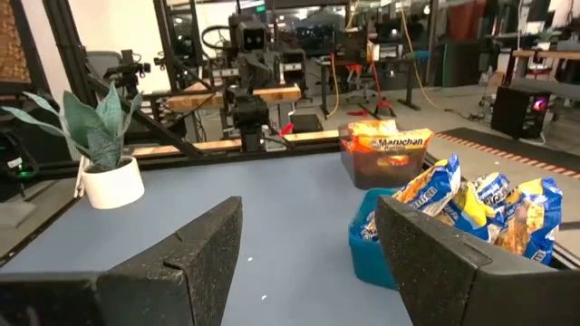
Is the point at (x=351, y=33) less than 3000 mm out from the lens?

nope

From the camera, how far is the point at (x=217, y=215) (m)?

0.088 m

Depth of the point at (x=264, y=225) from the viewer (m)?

0.472 m

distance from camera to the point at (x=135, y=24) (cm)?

234.5 cm

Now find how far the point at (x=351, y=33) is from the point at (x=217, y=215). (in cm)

403.3 cm

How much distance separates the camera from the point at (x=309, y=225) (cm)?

46.6 cm

